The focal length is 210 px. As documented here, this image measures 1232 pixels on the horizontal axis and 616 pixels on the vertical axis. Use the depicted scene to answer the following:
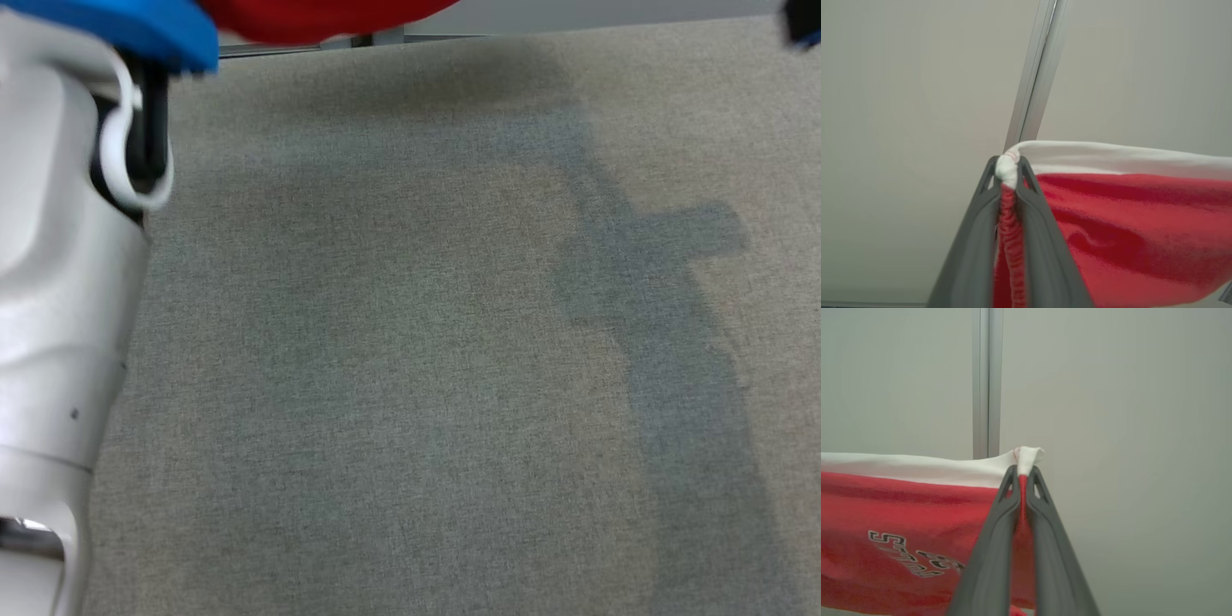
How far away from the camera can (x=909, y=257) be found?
49.7 centimetres

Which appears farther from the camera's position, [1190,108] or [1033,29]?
[1190,108]

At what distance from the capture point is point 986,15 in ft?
1.241

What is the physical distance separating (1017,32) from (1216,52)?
0.490m

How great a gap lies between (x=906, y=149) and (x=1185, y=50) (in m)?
0.663

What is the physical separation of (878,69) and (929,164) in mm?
207

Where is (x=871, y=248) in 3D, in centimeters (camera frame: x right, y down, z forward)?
(-36.8, 22.8, 47.0)

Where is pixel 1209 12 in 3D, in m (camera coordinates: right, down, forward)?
(0.420, -0.325, 0.470)

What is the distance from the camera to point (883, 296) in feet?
1.702

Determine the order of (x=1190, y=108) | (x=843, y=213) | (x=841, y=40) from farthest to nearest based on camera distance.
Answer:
1. (x=1190, y=108)
2. (x=843, y=213)
3. (x=841, y=40)

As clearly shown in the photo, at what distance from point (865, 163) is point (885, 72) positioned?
0.192 meters

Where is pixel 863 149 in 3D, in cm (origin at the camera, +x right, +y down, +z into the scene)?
(-33.3, -0.9, 39.8)

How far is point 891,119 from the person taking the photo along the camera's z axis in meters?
0.394

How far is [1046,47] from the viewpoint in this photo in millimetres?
420

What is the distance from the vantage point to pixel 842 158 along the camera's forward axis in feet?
1.296

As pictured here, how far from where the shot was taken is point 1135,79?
48.0 cm

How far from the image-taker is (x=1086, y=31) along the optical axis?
1.397 feet

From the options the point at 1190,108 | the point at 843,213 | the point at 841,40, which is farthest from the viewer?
the point at 1190,108

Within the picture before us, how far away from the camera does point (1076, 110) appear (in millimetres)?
473

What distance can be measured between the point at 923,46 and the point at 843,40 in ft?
0.456

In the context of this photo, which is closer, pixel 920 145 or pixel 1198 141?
pixel 920 145

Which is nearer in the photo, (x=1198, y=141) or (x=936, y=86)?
(x=936, y=86)

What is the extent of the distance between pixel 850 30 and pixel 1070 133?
1.566 feet
